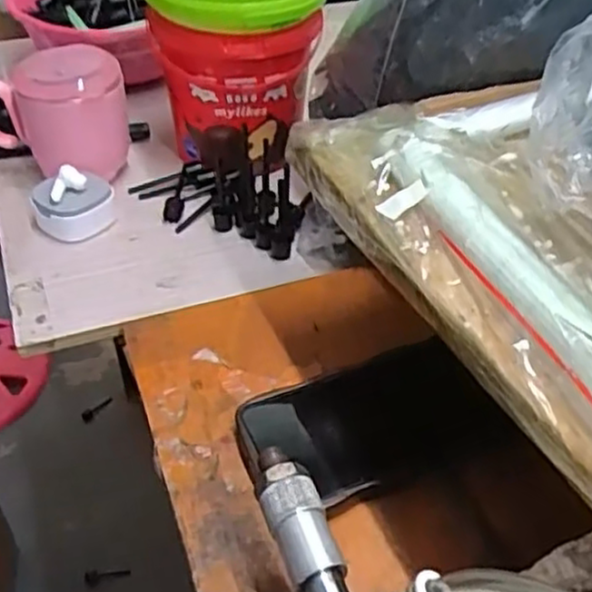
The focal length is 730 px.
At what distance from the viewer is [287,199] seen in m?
0.540

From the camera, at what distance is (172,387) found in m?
0.433

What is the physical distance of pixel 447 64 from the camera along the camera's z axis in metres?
0.431

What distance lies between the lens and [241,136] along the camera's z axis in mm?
574

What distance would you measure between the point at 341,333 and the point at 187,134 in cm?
23.3

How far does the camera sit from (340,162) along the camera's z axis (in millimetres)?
374

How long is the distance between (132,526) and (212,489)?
83.9cm

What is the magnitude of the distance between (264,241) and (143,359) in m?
0.136

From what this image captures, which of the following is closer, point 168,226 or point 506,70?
point 506,70

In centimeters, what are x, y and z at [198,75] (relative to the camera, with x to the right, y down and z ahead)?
(-7.3, -16.6, 54.5)

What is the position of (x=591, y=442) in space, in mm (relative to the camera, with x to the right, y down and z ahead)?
(95, 47, 234)

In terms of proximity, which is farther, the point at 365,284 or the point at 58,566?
the point at 58,566

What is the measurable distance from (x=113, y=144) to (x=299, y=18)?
0.576ft

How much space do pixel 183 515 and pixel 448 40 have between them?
30.5 centimetres

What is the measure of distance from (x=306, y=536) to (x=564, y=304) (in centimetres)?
13.2

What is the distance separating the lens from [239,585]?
0.344m

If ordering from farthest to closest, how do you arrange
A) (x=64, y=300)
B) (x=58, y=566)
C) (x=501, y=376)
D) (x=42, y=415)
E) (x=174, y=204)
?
(x=42, y=415) > (x=58, y=566) > (x=174, y=204) > (x=64, y=300) > (x=501, y=376)

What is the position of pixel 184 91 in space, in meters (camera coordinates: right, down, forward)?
(-0.086, -0.159, 0.564)

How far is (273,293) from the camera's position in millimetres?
499

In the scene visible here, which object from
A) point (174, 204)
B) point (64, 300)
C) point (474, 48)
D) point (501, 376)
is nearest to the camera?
point (501, 376)

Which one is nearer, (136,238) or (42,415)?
(136,238)

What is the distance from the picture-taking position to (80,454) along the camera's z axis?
1257 mm

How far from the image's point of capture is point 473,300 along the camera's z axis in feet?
0.948
